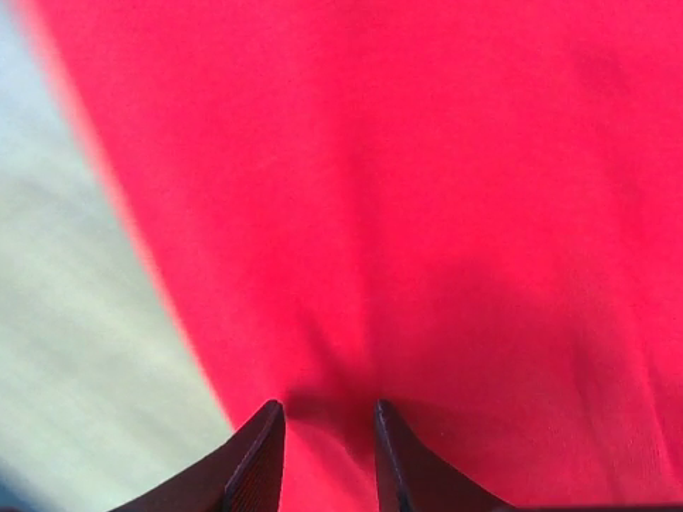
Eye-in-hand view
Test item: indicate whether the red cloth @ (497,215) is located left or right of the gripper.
Right
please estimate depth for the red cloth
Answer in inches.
4.4 inches
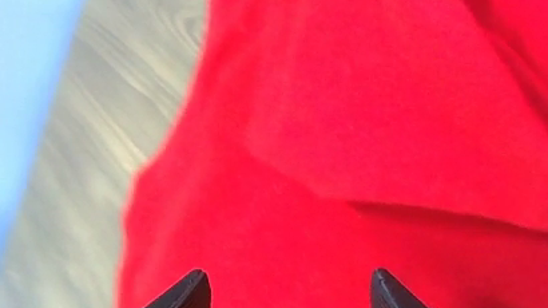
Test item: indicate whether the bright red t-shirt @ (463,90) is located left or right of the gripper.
Right
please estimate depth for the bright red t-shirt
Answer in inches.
6.4 inches
